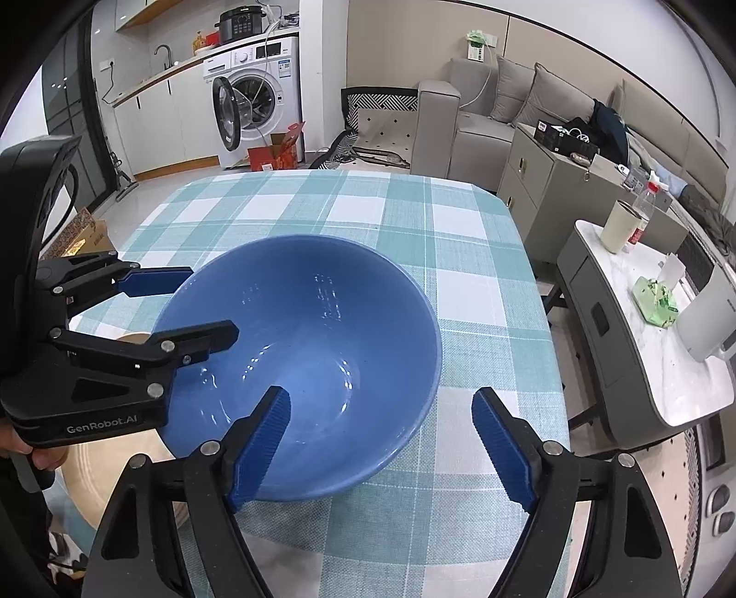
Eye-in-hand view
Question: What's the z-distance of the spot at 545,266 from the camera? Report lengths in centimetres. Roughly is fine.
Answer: approximately 101 centimetres

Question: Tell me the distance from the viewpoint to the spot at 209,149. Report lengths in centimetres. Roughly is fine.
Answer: approximately 145 centimetres

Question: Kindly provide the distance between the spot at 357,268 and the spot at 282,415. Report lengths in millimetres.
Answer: approximately 110 millimetres

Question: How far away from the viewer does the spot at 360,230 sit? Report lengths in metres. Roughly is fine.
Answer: approximately 0.36 metres

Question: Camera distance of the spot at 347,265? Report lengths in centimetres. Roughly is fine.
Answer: approximately 19 centimetres

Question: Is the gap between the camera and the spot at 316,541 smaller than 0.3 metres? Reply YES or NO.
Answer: YES

